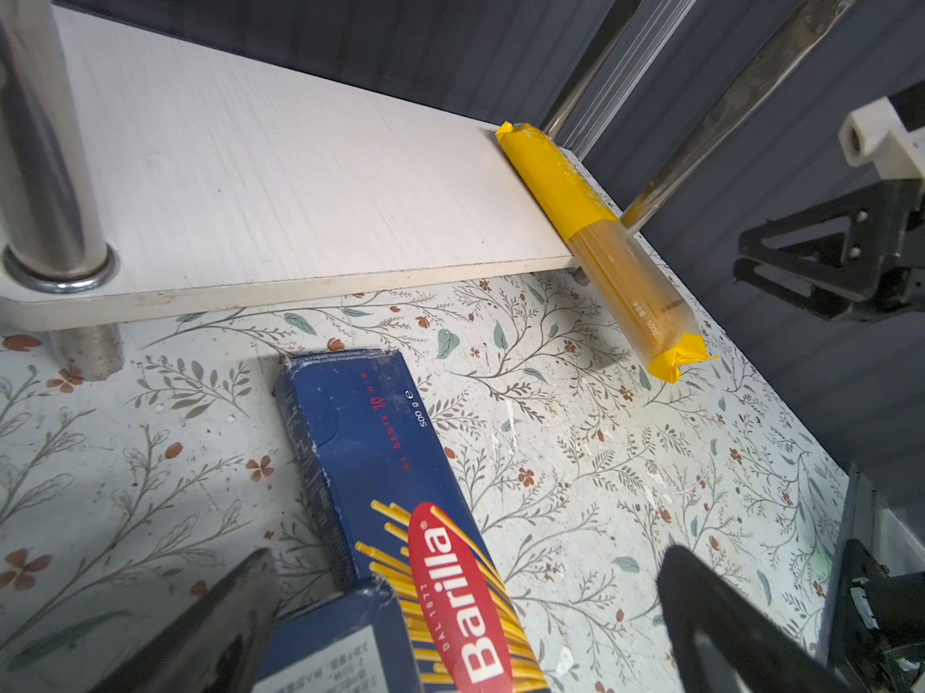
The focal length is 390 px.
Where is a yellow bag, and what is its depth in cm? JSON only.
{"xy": [654, 316], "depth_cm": 32.9}
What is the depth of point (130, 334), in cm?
20.5
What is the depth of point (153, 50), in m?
0.237
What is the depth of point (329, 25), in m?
0.459
